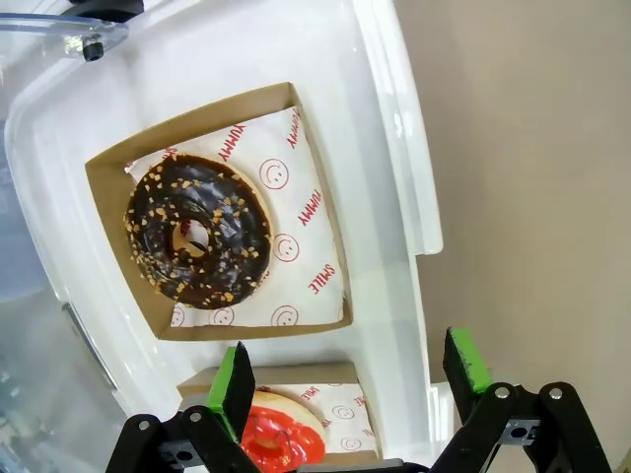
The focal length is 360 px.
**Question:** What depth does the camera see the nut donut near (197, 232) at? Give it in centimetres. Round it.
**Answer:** 20

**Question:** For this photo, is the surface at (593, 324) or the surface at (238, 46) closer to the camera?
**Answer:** surface at (238, 46)

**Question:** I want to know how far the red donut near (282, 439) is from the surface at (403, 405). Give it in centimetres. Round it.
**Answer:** 10

